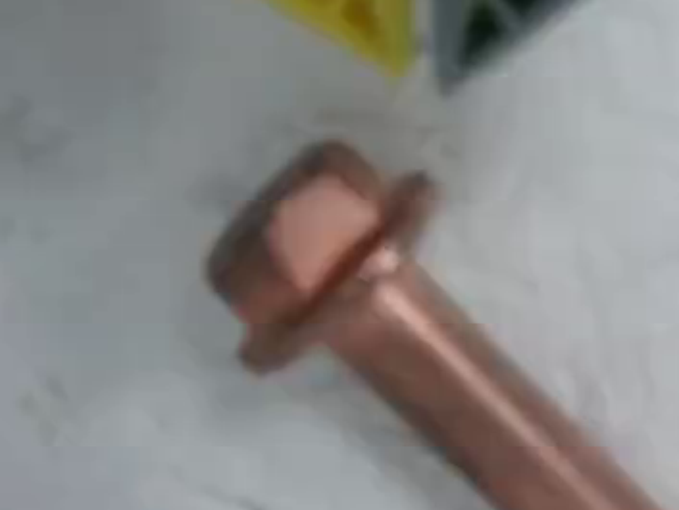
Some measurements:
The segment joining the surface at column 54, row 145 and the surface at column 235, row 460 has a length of 6.5 cm.
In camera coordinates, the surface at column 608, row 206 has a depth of 15.2 cm.
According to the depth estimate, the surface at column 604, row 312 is 15.2 cm from the camera.
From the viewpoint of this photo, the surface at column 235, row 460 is 15.5 cm away.
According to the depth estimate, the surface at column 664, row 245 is 15.2 cm from the camera.
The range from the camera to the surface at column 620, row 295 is 15.2 cm.
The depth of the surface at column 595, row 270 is 15.2 cm.
